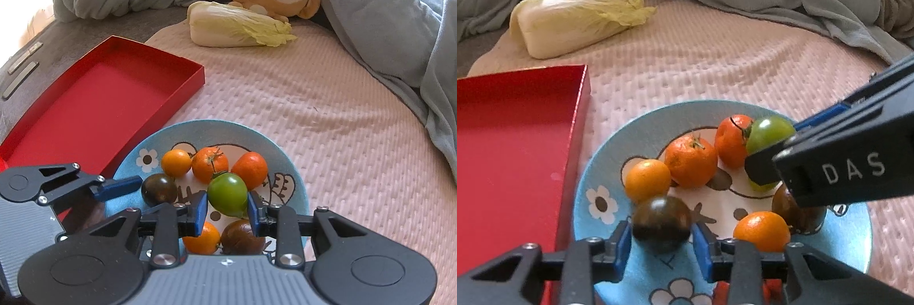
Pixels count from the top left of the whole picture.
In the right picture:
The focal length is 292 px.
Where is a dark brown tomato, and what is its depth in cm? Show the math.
Location: (663, 223)
Endpoints: (660, 196), (664, 252)
Span in pixels = √((664 - 660)² + (252 - 196)²) = 56 px
Physical span ≈ 3.2 cm
Depth = focal length · physical span / span in pixels = 292 · 3.2 / 56 = 16.7 cm
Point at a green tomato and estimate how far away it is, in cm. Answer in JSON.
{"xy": [768, 131], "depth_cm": 15.4}
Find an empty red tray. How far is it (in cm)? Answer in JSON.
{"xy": [460, 171], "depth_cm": 21.6}
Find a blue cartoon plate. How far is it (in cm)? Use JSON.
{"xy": [594, 190], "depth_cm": 19.0}
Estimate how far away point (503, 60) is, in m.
0.332
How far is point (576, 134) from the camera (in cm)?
22.0
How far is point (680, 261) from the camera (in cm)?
17.6
